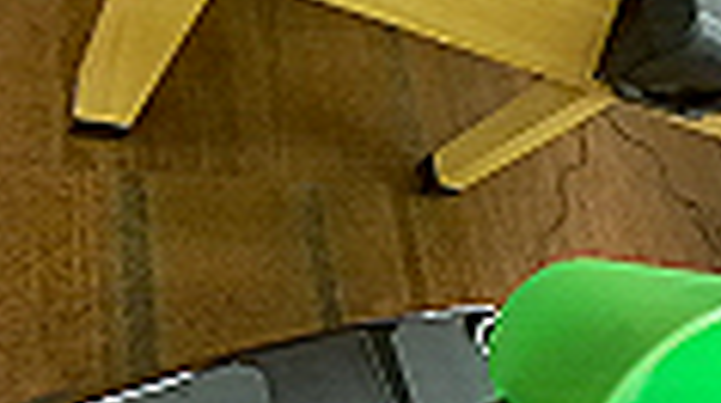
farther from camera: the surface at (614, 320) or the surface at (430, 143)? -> the surface at (430, 143)
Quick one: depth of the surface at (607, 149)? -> ~177 cm
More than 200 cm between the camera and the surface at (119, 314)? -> no
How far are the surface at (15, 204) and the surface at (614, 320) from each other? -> ~88 cm
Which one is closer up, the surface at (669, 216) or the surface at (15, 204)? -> the surface at (15, 204)
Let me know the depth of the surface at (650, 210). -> ~180 cm
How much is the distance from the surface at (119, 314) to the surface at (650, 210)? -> ~165 cm
